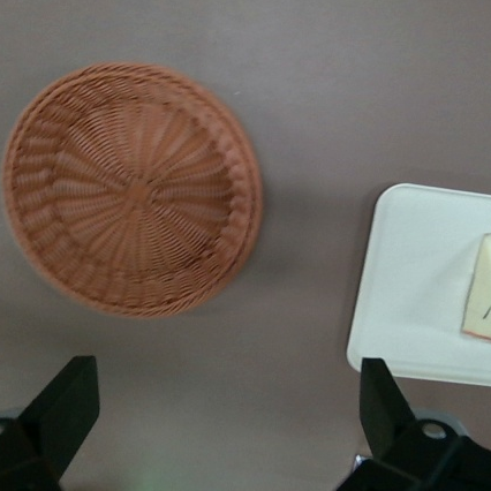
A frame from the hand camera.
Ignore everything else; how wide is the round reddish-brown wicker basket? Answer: 28.9 centimetres
